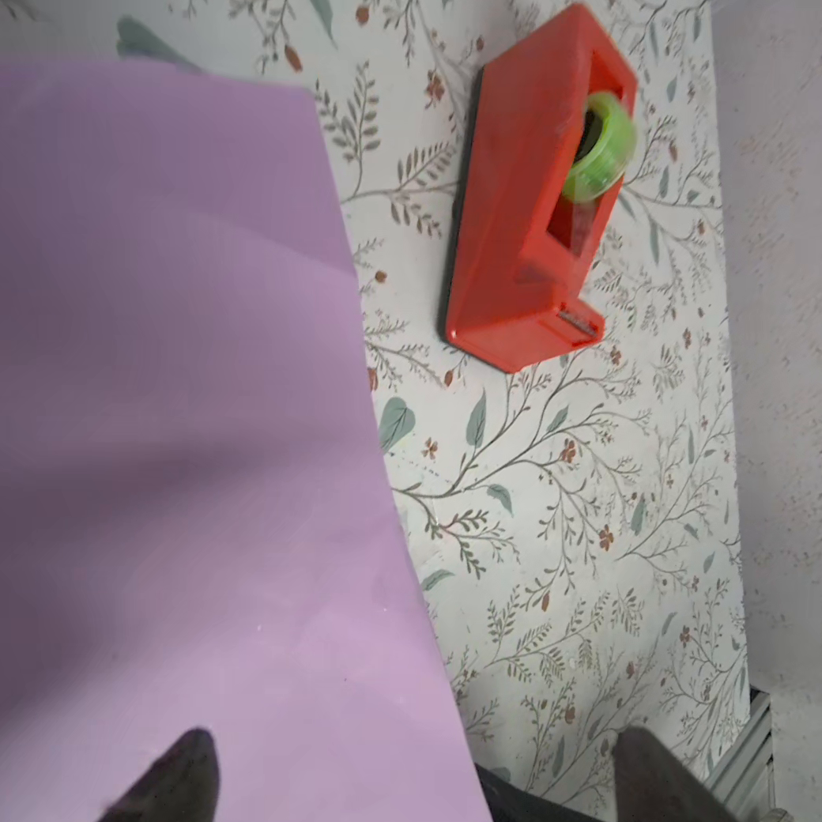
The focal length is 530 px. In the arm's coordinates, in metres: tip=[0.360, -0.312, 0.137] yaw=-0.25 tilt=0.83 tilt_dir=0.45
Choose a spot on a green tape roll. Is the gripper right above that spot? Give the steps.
Green tape roll: at (605, 148)
Spot straight below the gripper: (285, 676)
Gap right in the picture ~ 0.168 m
Gap up in the picture ~ 0.191 m
Picture right, in the arm's axes = (cos(yaw), sin(yaw)) = (cos(-0.25), sin(-0.25)) = (0.969, -0.247)
Picture up, in the arm's axes = (-sin(yaw), cos(yaw)) = (0.247, 0.969)
Move = gap right * picture right + gap up * picture up = 0.168 * (0.969, -0.247) + 0.191 * (0.247, 0.969) = (0.210, 0.144) m
New position = tip + move = (0.360, -0.312) + (0.210, 0.144) = (0.570, -0.168) m
Distance to move = sqrt(0.210**2 + 0.144**2) = 0.255 m
Lined up (within 0.02 m)? 0.255 >= 0.02, so no
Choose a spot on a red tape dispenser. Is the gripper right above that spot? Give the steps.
Red tape dispenser: at (553, 132)
Spot straight below the gripper: (285, 676)
Gap right in the picture ~ 0.148 m
Gap up in the picture ~ 0.199 m
Picture right, in the arm's axes = (cos(yaw), sin(yaw)) = (cos(-0.25), sin(-0.25)) = (0.969, -0.247)
Picture up, in the arm's axes = (-sin(yaw), cos(yaw)) = (0.247, 0.969)
Move = gap right * picture right + gap up * picture up = 0.148 * (0.969, -0.247) + 0.199 * (0.247, 0.969) = (0.193, 0.156) m
New position = tip + move = (0.360, -0.312) + (0.193, 0.156) = (0.553, -0.156) m
Distance to move = sqrt(0.193**2 + 0.156**2) = 0.248 m
Lined up (within 0.02 m)? 0.248 >= 0.02, so no
